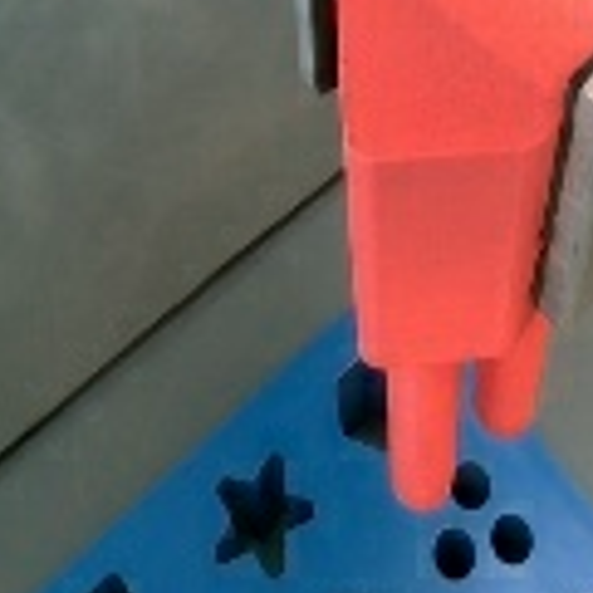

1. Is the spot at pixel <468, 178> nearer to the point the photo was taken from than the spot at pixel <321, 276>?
Yes
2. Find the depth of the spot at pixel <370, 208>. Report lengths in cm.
About 11.6 centimetres
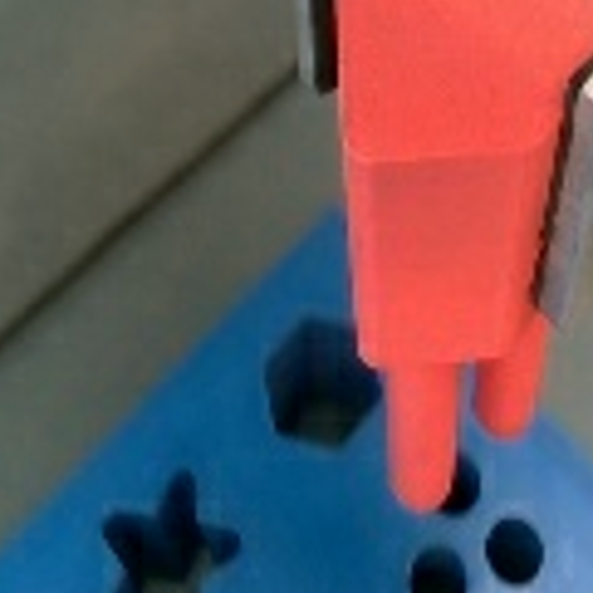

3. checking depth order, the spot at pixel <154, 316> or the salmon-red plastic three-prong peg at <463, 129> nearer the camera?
The salmon-red plastic three-prong peg at <463, 129>
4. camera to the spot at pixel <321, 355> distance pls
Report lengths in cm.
About 29.8 centimetres
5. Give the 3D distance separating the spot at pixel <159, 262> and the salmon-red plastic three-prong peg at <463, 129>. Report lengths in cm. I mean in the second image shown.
About 27.3 centimetres
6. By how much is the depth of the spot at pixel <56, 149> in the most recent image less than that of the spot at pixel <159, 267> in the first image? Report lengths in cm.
9.9 centimetres
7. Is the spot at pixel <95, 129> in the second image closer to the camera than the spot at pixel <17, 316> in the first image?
Yes
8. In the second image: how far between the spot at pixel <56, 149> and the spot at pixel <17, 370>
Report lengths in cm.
About 7.5 centimetres
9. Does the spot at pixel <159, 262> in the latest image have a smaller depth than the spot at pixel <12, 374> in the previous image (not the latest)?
Yes
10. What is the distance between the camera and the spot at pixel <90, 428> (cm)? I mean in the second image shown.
About 33.3 centimetres
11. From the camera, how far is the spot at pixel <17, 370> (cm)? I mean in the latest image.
About 35.0 centimetres
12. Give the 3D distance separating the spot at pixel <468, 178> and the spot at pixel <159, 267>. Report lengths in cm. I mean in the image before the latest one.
About 36.1 centimetres
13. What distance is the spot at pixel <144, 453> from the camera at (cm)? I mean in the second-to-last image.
About 42.5 centimetres
